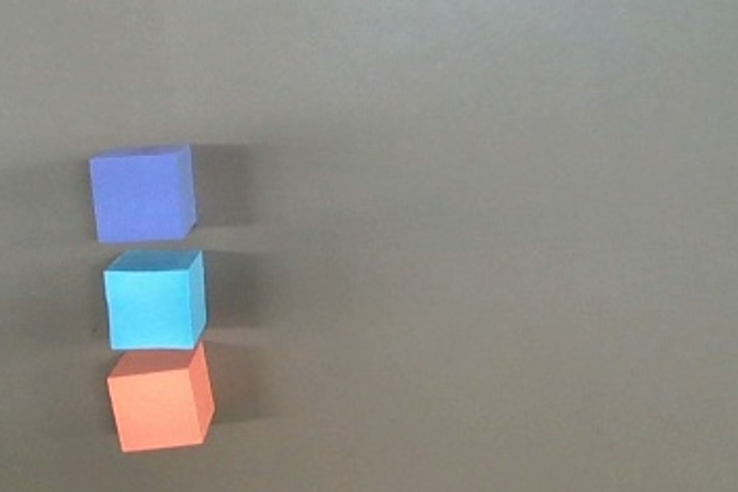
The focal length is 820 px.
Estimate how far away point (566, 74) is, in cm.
58.1
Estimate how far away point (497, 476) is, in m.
0.665
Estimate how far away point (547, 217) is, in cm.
60.9
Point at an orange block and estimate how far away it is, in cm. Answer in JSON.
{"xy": [162, 400], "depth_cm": 59.8}
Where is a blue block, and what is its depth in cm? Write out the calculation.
Position in the image: (144, 186)
Opposite edges: (92, 198), (193, 190)
Size in pixels = sqrt((193 - 92)**2 + (198 - 190)**2) = 101 px
Physical size ~ 6.8 cm
Depth = focal length * physical size / size in pixels = 820 * 6.8 / 101 = 55.2 cm
